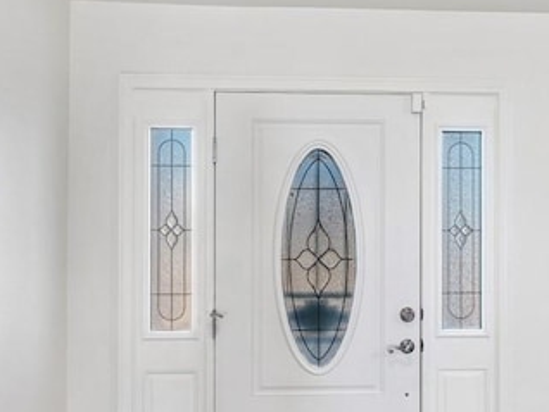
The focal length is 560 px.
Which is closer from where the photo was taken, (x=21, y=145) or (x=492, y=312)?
(x=21, y=145)

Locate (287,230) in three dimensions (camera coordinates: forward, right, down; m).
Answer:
(2.54, 0.06, 0.11)

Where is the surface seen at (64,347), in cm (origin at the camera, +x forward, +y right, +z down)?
(248, -90, 61)

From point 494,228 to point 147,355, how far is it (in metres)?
1.65

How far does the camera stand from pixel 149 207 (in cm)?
254

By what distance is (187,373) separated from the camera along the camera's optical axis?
2499mm

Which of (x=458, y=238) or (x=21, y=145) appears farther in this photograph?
(x=458, y=238)

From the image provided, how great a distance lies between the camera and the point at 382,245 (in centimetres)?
251

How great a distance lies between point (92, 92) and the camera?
2552mm

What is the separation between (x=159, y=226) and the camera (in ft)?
8.34

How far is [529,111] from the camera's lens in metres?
2.51

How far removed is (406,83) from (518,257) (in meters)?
0.94

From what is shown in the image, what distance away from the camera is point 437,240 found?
8.24 ft

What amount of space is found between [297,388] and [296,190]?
89 centimetres

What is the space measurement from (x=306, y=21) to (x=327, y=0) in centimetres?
13

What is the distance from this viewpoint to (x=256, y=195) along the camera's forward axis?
2529 millimetres

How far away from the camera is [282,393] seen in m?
2.49

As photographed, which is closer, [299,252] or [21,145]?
[21,145]

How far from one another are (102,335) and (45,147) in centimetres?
84

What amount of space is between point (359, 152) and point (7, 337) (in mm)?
1564

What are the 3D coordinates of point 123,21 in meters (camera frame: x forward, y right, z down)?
(2.56, -0.65, -0.81)
